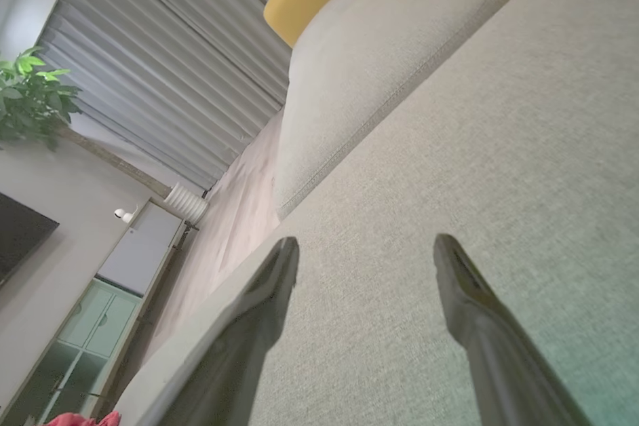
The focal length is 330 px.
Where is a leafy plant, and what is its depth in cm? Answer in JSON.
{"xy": [24, 98], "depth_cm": 242.6}
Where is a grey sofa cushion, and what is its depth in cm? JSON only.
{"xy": [383, 34], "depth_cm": 64.0}
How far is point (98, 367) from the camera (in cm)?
182.1
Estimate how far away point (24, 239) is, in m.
2.10
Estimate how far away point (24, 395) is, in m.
1.53
